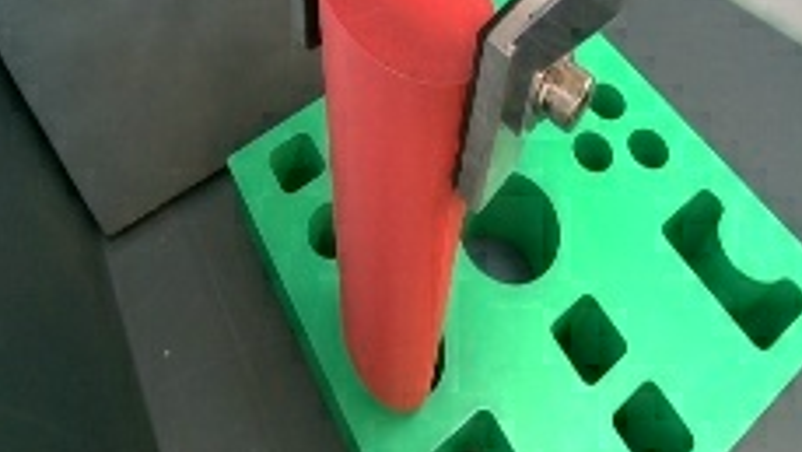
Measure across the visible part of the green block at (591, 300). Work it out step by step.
Actual size ~ 23.8 cm
Edge pixels: (338, 417), (774, 217)
Size in pixels = sqrt((774 - 338)**2 + (417 - 217)**2) = 480 px
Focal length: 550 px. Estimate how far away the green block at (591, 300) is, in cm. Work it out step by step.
Distance = focal length * actual size / size in pixels = 550 * 23.8 / 480 = 27.3 cm
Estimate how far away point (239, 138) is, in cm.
36.7
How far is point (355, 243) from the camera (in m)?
0.170
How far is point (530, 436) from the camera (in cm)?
23.9
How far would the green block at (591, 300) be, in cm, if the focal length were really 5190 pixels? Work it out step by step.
Distance = focal length * actual size / size in pixels = 5190 * 23.8 / 480 = 257.3 cm
